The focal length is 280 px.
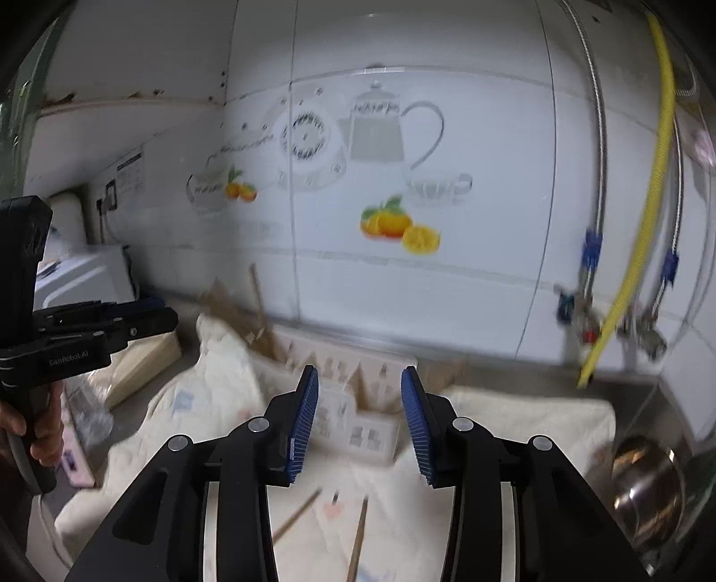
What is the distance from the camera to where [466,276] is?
319 millimetres

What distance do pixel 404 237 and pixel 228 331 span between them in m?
0.323

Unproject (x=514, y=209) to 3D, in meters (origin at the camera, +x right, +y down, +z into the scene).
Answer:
(0.180, -0.109, 0.264)

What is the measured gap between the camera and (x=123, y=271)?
0.450m

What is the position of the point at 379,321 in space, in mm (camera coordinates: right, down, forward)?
(32, 23, 388)

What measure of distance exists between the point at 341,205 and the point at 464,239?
0.157 meters

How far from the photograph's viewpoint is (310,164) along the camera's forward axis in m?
0.320

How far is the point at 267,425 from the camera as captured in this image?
0.246ft

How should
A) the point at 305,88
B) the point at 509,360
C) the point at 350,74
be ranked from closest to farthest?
1. the point at 350,74
2. the point at 305,88
3. the point at 509,360

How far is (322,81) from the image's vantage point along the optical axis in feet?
0.863

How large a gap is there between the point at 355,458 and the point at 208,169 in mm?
490

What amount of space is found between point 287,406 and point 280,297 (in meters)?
0.359

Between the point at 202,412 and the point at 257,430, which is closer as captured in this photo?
the point at 257,430

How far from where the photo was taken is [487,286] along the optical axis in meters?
0.314

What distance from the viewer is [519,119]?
8.44 inches

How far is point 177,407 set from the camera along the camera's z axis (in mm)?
368

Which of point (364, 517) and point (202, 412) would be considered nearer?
point (364, 517)

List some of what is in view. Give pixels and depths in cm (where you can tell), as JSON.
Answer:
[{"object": "chopsticks", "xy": [257, 314], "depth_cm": 45.9}, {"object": "divided utensil holder", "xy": [358, 403]}]
